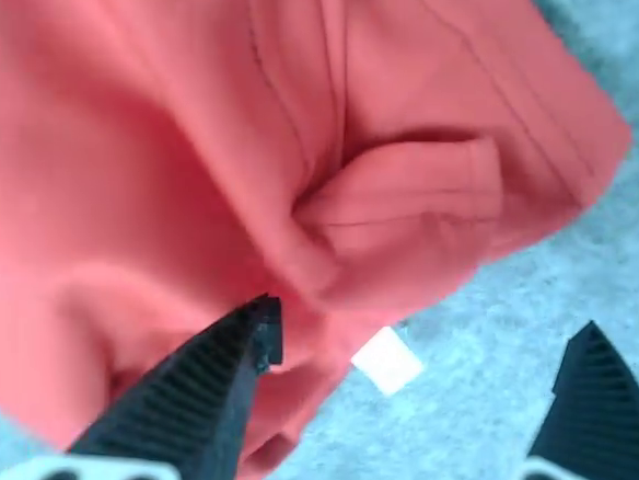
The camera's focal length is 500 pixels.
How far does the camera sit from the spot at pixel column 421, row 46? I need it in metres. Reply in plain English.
Roughly 0.13 m from the viewpoint.

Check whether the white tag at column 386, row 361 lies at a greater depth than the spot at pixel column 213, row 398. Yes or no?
Yes.

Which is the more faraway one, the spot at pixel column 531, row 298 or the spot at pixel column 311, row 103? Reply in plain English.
The spot at pixel column 531, row 298, by depth.

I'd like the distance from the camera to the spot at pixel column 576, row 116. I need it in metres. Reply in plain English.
It's roughly 0.13 m from the lens.

